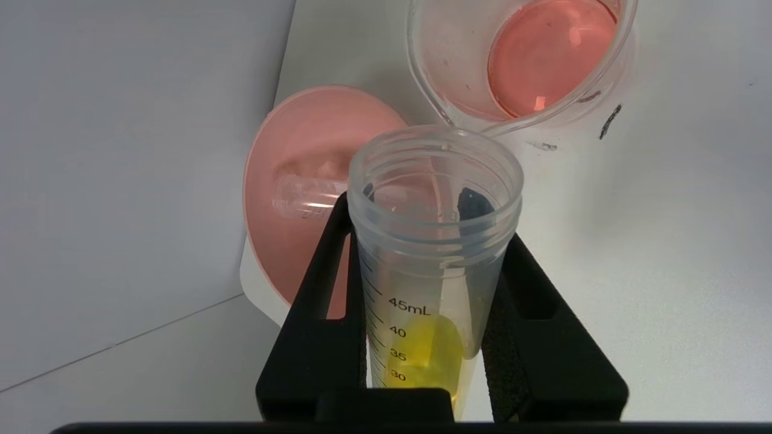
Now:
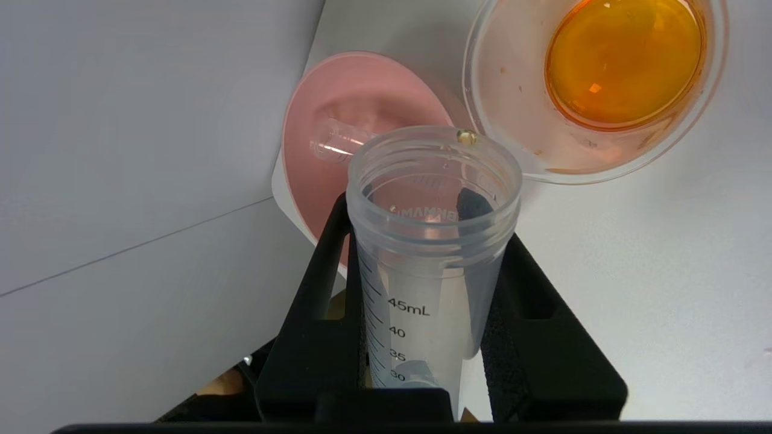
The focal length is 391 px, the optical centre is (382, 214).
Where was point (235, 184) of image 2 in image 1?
[198, 277]
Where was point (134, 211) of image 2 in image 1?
[78, 311]
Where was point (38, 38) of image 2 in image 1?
out of view
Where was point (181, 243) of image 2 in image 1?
[137, 353]
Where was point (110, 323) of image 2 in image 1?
out of view
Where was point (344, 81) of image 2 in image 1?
[301, 132]
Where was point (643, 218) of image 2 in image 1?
[624, 205]
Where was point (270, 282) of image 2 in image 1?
[247, 405]
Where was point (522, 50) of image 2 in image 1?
[464, 77]
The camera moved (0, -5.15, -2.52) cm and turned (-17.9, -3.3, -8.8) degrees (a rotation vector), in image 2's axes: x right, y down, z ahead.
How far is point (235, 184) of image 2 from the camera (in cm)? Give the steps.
In image 1: (198, 277)
Lens distortion: small
Corrected for the turn = (198, 277) rotated by (17.9, 3.3, 8.8) degrees = (225, 127)
Shift in y = 127 - 184 = -57 px
Pixels from centre = 127 - 214 = -87 px
Depth = (focal length · move down - pixels from centre · move ahead) / shift = (391 · (-5.15) - (-87) · (-2.52)) / (-57) = (-2013.65 - 219.24) / (-57) = -2232.89 / (-57) = 39.2 cm
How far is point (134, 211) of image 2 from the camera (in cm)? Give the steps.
In image 1: (78, 311)
Lens distortion: small
Corrected for the turn = (78, 311) rotated by (17.9, 3.3, 8.8) degrees = (114, 143)
Shift in y = 143 - 211 = -68 px
Pixels from centre = 143 - 214 = -71 px
Depth = (focal length · move down - pixels from centre · move ahead) / shift = (391 · (-5.15) - (-71) · (-2.52)) / (-68) = (-2013.65 - 178.92) / (-68) = -2192.57 / (-68) = 32.2 cm
